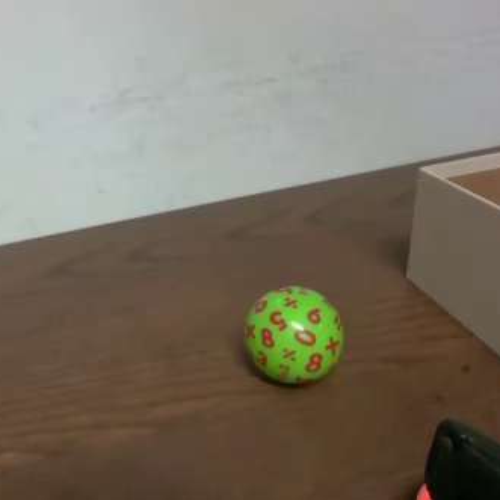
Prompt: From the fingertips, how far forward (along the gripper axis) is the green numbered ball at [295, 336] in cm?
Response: 19.0

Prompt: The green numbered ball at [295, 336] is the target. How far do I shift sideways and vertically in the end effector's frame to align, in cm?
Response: right 6.9, then down 10.0

